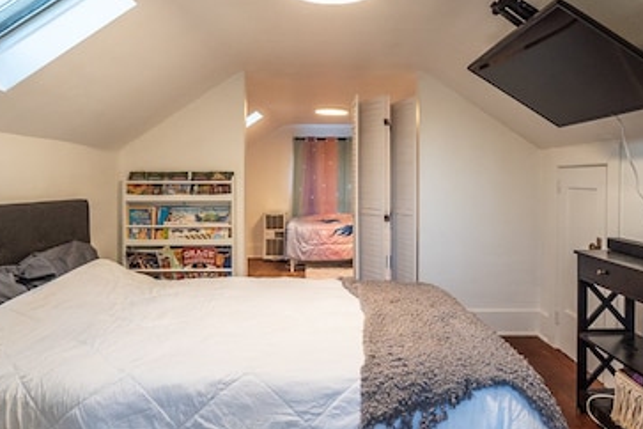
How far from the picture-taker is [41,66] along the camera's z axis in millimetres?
2168

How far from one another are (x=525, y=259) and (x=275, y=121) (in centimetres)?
413

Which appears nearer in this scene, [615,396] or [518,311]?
[615,396]

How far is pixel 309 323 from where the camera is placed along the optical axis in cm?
202

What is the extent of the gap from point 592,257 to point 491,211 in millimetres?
1409

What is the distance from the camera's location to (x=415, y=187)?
12.9 feet

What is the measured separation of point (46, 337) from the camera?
177 centimetres

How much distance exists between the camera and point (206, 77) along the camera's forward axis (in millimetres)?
3419

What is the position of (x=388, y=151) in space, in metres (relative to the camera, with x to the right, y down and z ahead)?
(0.60, -0.56, 4.10)

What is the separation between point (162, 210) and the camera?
3634 millimetres

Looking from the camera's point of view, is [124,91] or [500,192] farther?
[500,192]

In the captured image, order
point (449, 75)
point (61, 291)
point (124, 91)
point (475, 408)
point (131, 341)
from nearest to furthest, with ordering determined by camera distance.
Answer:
point (475, 408) < point (131, 341) < point (61, 291) < point (124, 91) < point (449, 75)

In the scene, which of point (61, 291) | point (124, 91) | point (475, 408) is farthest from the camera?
point (124, 91)

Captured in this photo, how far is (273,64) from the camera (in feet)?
11.5

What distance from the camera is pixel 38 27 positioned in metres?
2.17

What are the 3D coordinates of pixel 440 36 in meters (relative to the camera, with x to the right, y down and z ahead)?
(0.73, -1.09, 2.83)

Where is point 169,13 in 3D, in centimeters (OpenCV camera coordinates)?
(-74, -100, 234)

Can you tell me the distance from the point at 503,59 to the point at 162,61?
1896 millimetres

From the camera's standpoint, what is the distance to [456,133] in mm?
3810

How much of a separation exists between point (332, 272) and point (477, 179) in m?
2.94

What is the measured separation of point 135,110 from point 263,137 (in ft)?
14.1

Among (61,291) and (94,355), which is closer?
(94,355)

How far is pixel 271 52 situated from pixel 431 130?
4.72 ft
